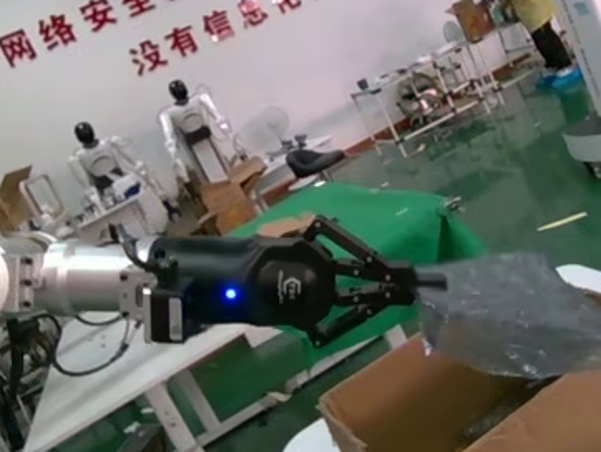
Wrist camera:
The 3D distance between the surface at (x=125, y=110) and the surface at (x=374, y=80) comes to 228 cm.
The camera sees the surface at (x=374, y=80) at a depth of 608 cm.
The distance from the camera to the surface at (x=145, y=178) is 534 cm.
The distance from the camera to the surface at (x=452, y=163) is 487 cm.
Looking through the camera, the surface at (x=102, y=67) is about 572 cm away.
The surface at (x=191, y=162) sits 543 cm from the camera.
